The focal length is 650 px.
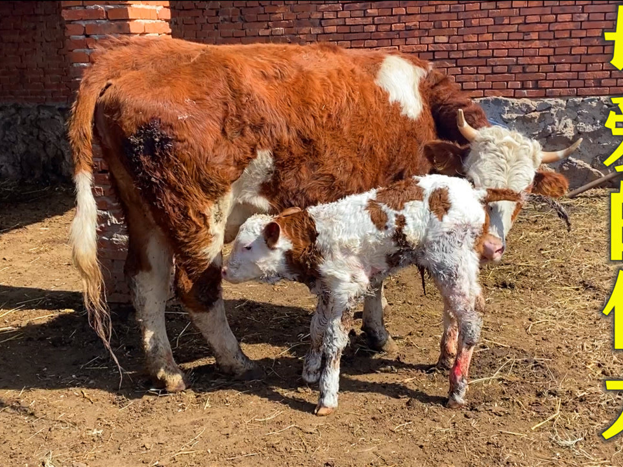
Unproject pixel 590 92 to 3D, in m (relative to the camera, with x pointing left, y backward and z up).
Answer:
(-3.36, -7.63, 1.70)

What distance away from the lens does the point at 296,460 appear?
3.55m

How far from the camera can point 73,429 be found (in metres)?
4.03

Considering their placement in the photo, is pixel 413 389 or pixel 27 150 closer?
pixel 413 389

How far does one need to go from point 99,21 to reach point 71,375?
8.56ft

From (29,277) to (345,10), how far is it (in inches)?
189

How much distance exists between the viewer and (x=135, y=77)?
397cm

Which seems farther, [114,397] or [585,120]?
[585,120]

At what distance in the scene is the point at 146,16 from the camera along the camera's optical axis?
5.00 meters

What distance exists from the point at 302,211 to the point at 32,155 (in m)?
7.71

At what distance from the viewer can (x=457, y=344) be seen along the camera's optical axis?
12.9 ft

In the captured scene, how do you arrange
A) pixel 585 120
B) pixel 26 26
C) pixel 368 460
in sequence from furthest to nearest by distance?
pixel 26 26
pixel 585 120
pixel 368 460

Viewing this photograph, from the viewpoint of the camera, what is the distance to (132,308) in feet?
18.4

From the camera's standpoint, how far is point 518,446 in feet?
11.7

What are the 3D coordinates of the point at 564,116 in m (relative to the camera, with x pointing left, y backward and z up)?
(-3.10, -7.76, 1.43)

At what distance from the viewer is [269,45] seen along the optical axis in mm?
4531

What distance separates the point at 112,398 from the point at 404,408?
1.94 m

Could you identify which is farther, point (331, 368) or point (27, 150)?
point (27, 150)

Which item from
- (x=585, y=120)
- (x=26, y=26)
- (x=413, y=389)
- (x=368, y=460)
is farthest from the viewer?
(x=26, y=26)

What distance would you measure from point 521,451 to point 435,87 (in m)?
2.61

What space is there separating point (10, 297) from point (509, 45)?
6103 mm

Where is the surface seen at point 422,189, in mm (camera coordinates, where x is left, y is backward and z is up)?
(-674, -3877, 269)

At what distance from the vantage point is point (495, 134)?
4.32m
